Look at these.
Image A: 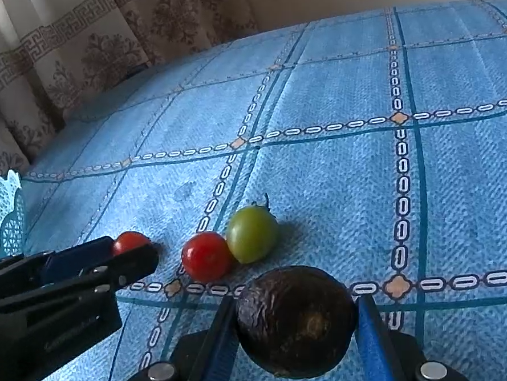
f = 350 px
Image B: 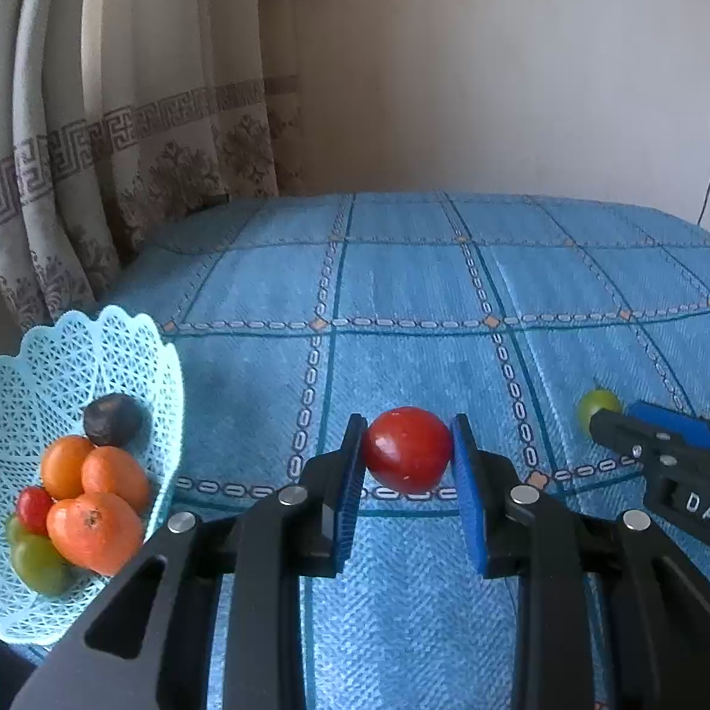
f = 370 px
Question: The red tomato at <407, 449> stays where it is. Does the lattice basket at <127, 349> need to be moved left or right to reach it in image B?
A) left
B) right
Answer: B

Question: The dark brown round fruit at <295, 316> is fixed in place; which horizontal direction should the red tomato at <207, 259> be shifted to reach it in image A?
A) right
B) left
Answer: A

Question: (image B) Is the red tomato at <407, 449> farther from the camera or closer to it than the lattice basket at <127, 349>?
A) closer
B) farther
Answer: A

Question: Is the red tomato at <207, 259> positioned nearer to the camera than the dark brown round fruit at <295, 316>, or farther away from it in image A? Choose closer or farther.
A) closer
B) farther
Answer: B

